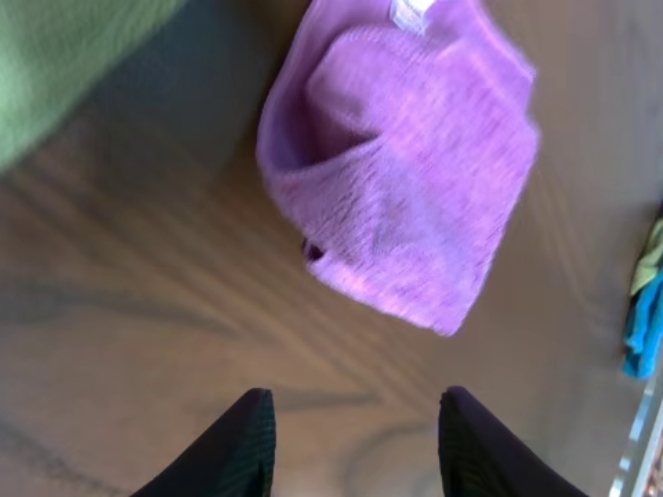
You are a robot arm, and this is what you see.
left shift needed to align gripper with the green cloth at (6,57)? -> yes
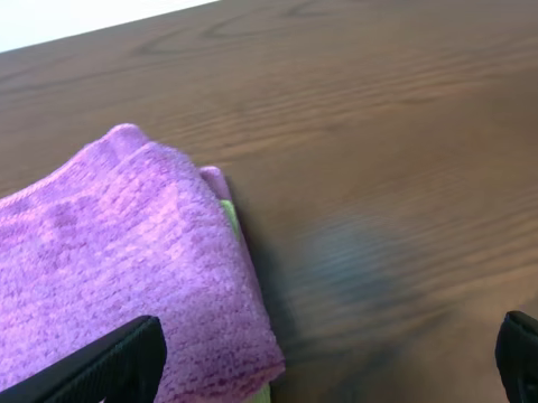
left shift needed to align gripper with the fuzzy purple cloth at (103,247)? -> yes
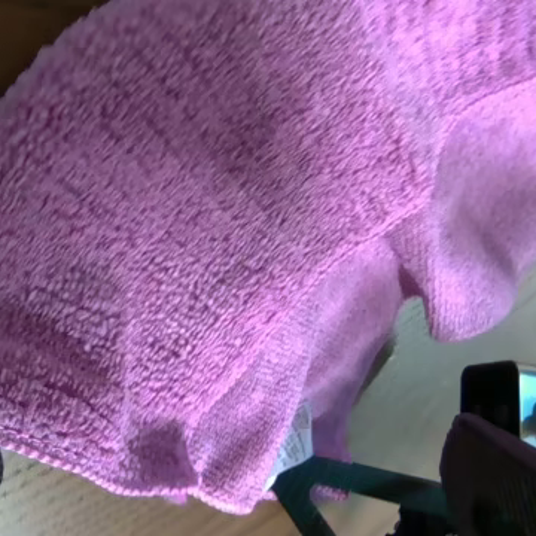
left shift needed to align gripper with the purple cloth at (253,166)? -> no
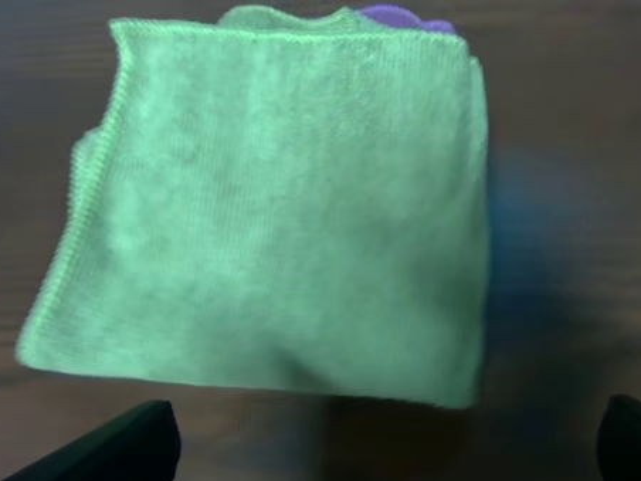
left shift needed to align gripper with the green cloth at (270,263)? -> yes
